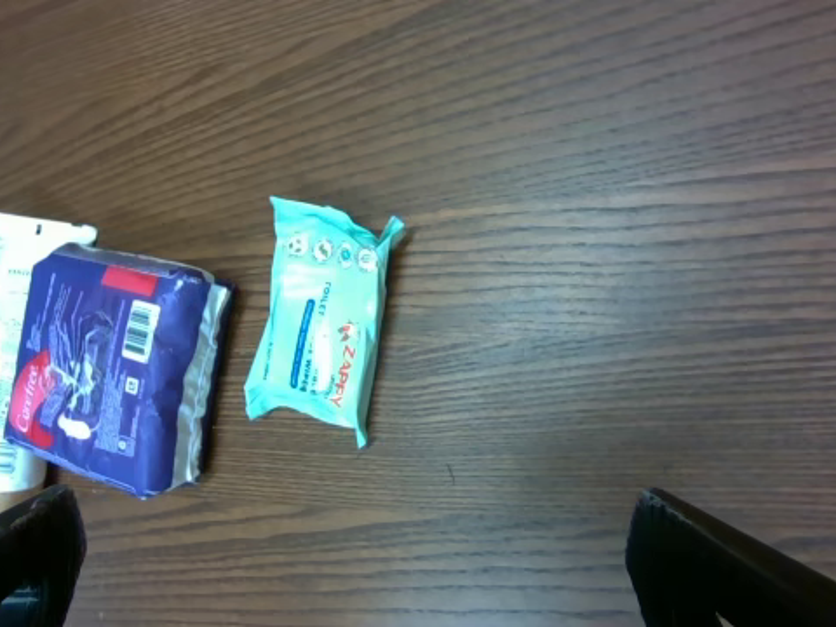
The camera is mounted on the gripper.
If only the left half of the picture were kept, would the white tube be cropped out?
No
Laying a cloth over one half of the frame, right or left, which half leaves the white tube covered?
Left
Placing a thin print of this photo face down on a lightbox and looking down through the paper, which side would the purple pack appear on: left or right?
Right
To place a cup beside the teal packet near (316, 354) on the side away from the purple pack, should it go right or left of the teal packet near (316, 354) in the image?
Right
